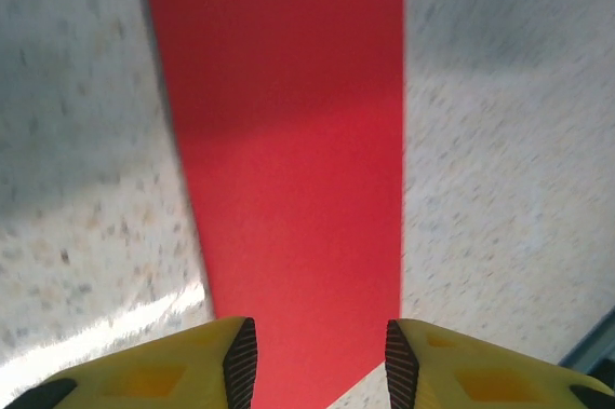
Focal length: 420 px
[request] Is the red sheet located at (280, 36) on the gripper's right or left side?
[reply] left
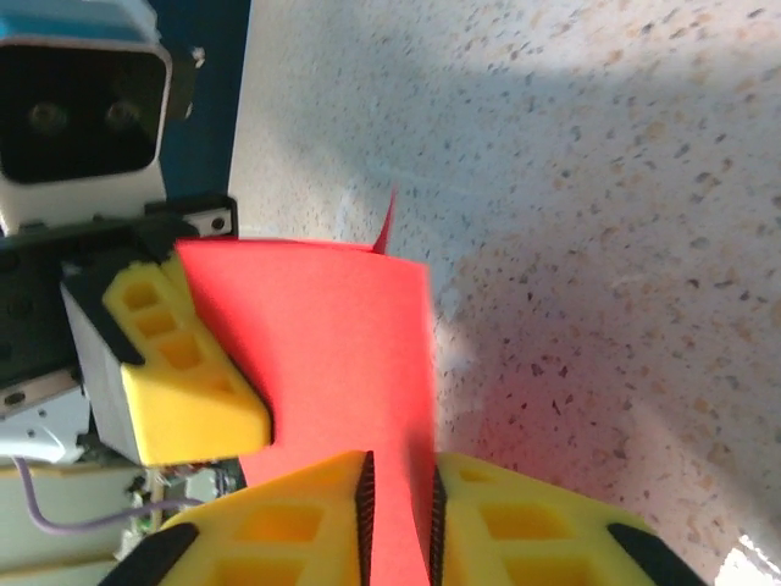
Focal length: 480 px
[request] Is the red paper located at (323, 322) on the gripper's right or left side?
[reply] left
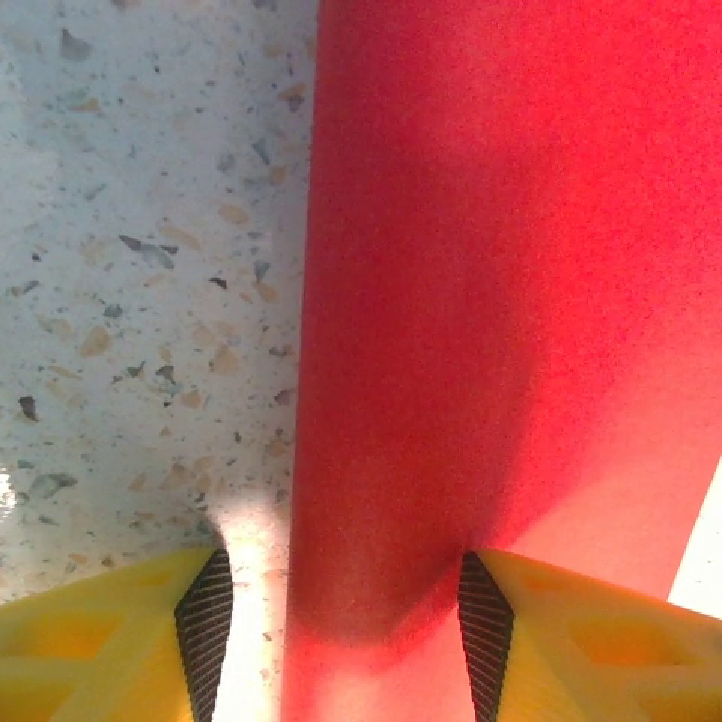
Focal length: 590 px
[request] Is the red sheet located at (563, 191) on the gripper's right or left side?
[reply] right
